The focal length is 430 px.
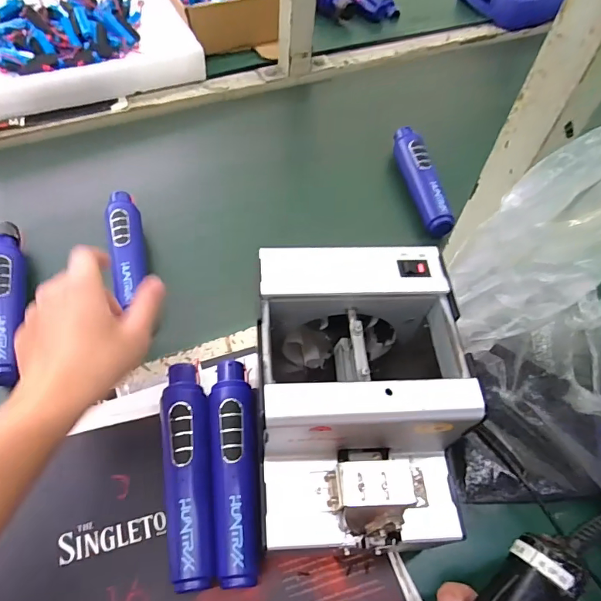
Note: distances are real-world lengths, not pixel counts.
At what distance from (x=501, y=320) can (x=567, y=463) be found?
125 millimetres

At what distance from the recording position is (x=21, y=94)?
1.928 feet

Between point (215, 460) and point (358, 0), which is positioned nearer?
point (215, 460)

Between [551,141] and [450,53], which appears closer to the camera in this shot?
[551,141]

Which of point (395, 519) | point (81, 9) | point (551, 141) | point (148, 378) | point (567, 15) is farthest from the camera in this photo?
point (81, 9)

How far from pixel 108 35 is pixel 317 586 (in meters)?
0.785

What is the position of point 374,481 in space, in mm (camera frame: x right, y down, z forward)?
(44, 110, 254)

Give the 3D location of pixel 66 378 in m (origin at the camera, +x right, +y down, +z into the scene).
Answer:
(-0.147, 0.050, 0.259)

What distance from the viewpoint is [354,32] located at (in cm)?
82.8

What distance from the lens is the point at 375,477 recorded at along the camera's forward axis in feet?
0.840

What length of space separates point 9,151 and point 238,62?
372 mm

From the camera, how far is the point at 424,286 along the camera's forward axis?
29.1 cm

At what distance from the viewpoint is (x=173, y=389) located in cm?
35.8

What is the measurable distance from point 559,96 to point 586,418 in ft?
0.736

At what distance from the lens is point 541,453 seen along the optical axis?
350mm

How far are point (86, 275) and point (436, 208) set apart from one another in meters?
0.388

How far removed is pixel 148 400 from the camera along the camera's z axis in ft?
1.249

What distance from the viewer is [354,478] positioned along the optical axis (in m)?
0.255

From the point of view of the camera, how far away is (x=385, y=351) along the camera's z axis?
1.173ft

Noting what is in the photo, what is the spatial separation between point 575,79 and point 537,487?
0.293m

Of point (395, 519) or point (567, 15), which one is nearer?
point (395, 519)

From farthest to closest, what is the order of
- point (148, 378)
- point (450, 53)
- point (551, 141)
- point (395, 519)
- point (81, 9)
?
point (450, 53) → point (81, 9) → point (148, 378) → point (551, 141) → point (395, 519)

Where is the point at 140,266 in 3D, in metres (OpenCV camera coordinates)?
(-0.171, -0.034, 0.456)
